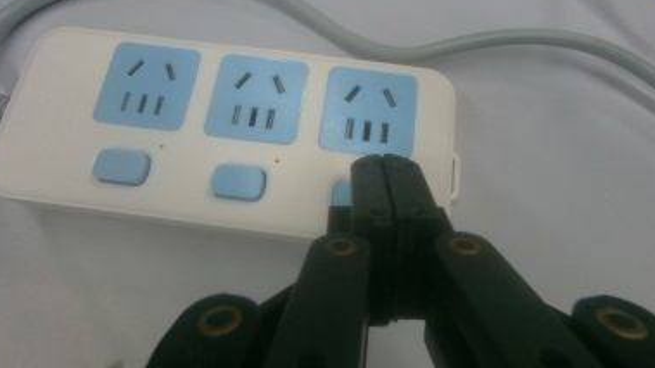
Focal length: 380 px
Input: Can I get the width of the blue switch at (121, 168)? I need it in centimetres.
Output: 1.2 centimetres
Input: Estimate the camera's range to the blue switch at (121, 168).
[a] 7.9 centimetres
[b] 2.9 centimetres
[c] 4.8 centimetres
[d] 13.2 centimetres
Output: [d]
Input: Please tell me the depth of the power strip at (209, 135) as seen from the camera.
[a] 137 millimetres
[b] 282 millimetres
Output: [a]
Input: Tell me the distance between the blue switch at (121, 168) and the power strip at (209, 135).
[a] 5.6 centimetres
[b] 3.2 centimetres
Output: [b]
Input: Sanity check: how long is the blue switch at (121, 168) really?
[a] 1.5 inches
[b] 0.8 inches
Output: [b]
